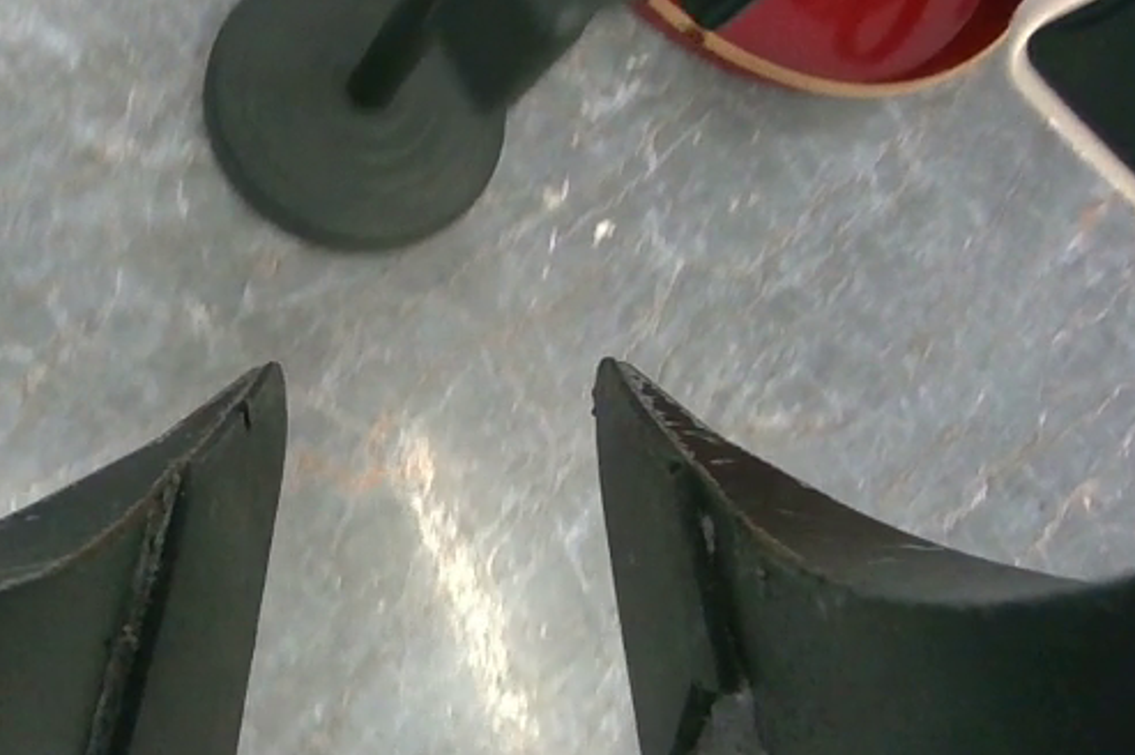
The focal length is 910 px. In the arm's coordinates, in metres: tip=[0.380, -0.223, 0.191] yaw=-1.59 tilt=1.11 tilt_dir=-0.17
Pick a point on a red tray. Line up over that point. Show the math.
Red tray: pixel (889, 8)
Spot straight below the gripper: (295, 428)
Error right in the picture ≈ 0.273 m
Error up in the picture ≈ 0.200 m
Picture right, in the arm's axes = (cos(yaw), sin(yaw)) = (cos(-1.59), sin(-1.59)) = (-0.019, -1.000)
Picture up, in the arm's axes = (-sin(yaw), cos(yaw)) = (1.000, -0.019)
Move = error right · picture right + error up · picture up = 0.273 · (-0.019, -1.000) + 0.200 · (1.000, -0.019) = (0.195, -0.277) m
Goal = tip + move = (0.380, -0.223) + (0.195, -0.277) = (0.575, -0.500) m
Length of the move = √(0.195² + (-0.277)²) = 0.339 m
Lined up before moving (within 0.02 m)? 0.339 ≥ 0.02, so no
